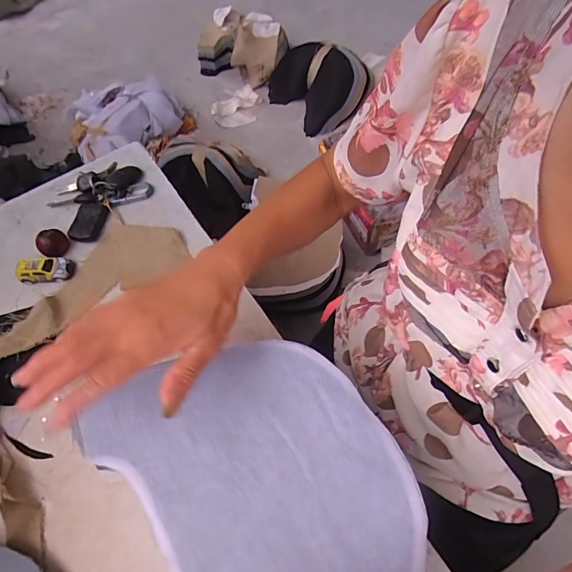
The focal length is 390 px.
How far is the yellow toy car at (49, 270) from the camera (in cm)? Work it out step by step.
Endpoints: (15, 272), (76, 267)
Physical span ≈ 7.6 cm
Span in pixels = sqrt((76 - 15)^2 + (272 - 267)^2) = 61 px
Depth = focal length * physical span / span in pixels = 390 * 7.6 / 61 = 48.6 cm
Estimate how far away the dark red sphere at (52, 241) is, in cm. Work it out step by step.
Endpoints: (35, 243), (70, 243)
Physical span ≈ 4.6 cm
Span in pixels = 70 - 35 = 35 px
Depth = focal length * physical span / span in pixels = 390 * 4.6 / 35 = 51.3 cm
